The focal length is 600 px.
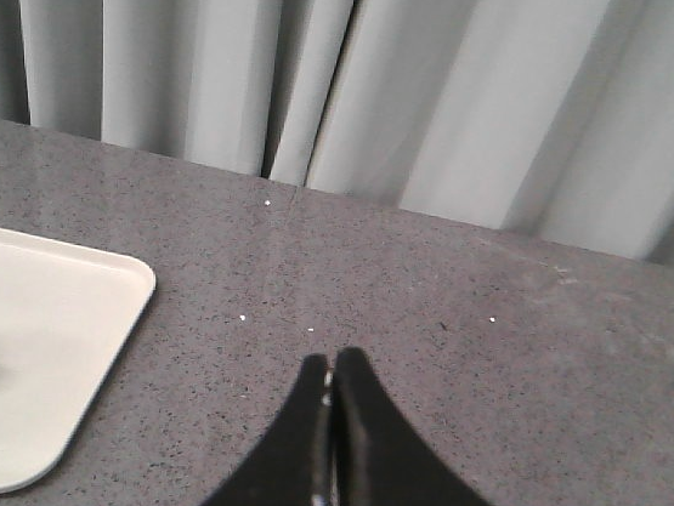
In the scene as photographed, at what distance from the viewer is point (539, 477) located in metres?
0.435

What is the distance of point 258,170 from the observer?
69.9cm

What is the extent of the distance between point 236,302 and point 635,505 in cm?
33.6

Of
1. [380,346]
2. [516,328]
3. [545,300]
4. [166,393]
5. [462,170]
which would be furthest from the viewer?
[462,170]

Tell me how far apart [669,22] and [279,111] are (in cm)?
40.3

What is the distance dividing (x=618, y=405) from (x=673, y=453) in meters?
0.050

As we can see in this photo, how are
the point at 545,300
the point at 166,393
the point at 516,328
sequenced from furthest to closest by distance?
the point at 545,300 > the point at 516,328 > the point at 166,393

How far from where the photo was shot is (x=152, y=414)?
0.411 meters

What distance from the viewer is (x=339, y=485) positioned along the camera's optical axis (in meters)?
0.098

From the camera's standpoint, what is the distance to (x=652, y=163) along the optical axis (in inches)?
25.85

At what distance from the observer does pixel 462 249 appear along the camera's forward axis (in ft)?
2.143

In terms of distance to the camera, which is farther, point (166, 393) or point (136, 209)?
point (136, 209)

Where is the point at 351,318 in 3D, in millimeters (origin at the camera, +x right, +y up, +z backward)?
(13, -58, -529)

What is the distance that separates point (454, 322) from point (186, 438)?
26.5 cm

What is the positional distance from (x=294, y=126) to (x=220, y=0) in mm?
147

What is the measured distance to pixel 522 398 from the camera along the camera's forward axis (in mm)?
494

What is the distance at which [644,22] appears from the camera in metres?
0.596

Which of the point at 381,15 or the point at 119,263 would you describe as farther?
the point at 381,15

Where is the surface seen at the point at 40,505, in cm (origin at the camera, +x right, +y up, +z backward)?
(-16.9, -14.4, -34.8)

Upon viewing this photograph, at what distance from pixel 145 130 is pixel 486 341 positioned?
44.3 cm

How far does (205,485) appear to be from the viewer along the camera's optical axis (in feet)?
1.242

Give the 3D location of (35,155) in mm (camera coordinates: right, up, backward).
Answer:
(-319, 103, -631)

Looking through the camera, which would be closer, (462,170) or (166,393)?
(166,393)
